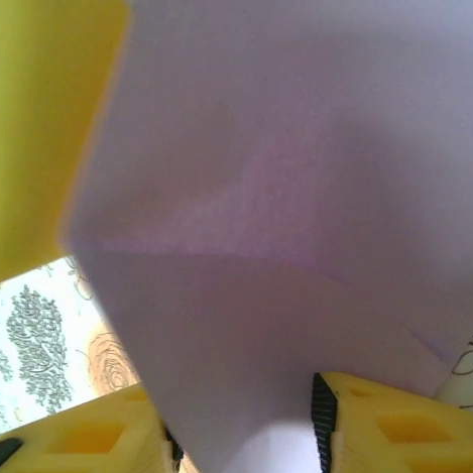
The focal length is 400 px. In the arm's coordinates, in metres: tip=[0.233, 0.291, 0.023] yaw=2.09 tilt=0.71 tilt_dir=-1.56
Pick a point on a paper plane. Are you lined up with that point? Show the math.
Paper plane: pixel (304, 182)
Spot straight below the gripper: (251, 391)
Error right in the picture ≈ 0.014 m
Error up in the picture ≈ 0.048 m
Picture right, in the arm's axes = (cos(yaw), sin(yaw)) = (cos(2.09), sin(2.09)) = (-0.496, 0.868)
Picture up, in the arm's axes = (-sin(yaw), cos(yaw)) = (-0.868, -0.496)
Move = error right · picture right + error up · picture up = 0.014 · (-0.496, 0.868) + 0.048 · (-0.868, -0.496) = (-0.049, -0.012) m
Target = tip + move = (0.233, 0.291) + (-0.049, -0.012) = (0.184, 0.279) m
Distance to move = √((-0.049)² + (-0.012)²) = 0.050 m
Lined up (within 0.02 m)? 0.050 ≥ 0.02, so no
